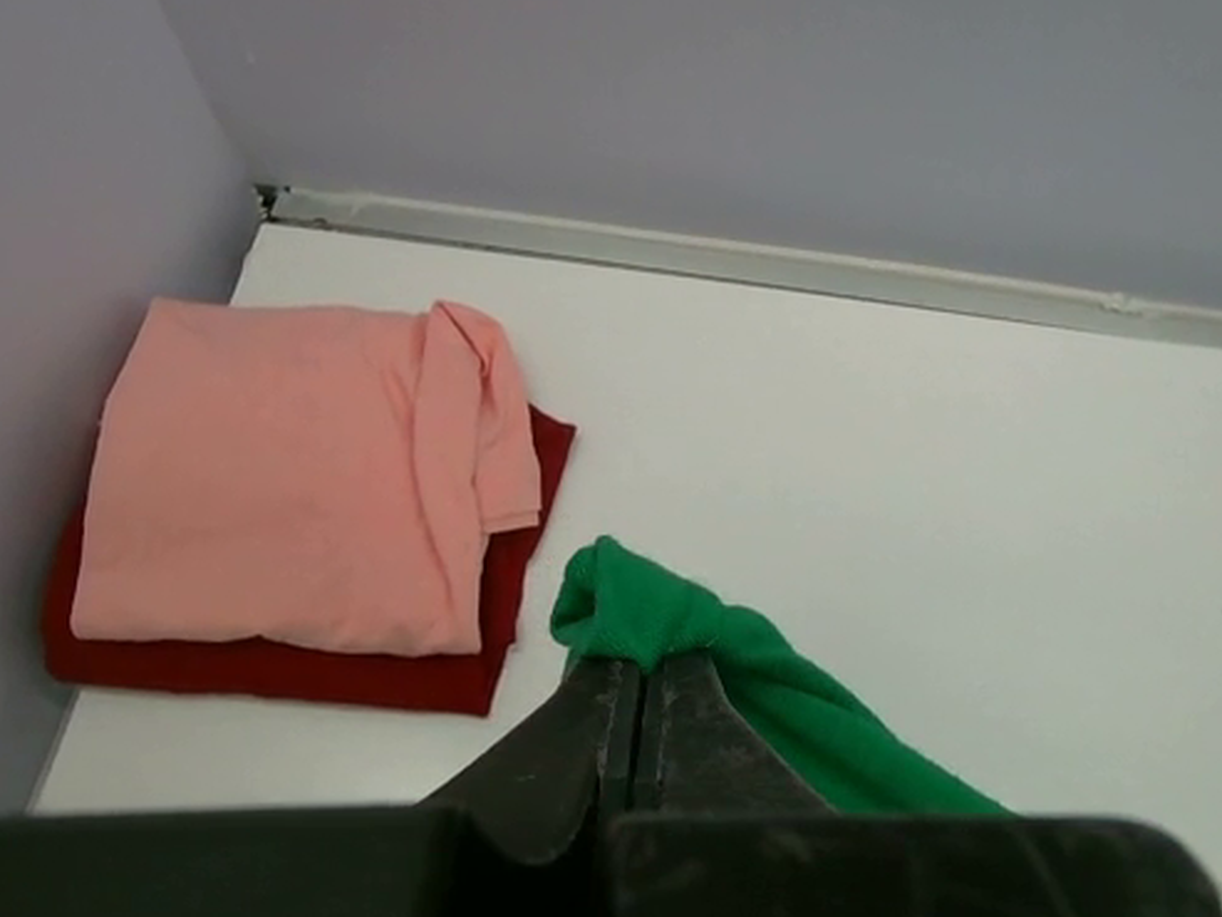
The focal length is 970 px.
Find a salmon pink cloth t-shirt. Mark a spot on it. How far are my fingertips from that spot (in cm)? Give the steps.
Where the fingertips would meet: pixel (655, 635), depth: about 14.9 cm
Salmon pink cloth t-shirt: pixel (308, 472), depth: about 52.6 cm
Forward = object depth - fingertip depth = 52.6 - 14.9 = 37.7 cm
Right of the fingertips: about -20.3 cm
Down from the fingertips: about -4.7 cm
Distance = sqrt(forward^2 + right^2 + down^2) = sqrt(37.7^2 + (-20.3)^2 + (-4.7)^2) = 43.1 cm
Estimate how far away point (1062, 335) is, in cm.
65.5
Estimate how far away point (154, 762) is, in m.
0.506
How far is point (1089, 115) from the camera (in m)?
0.551
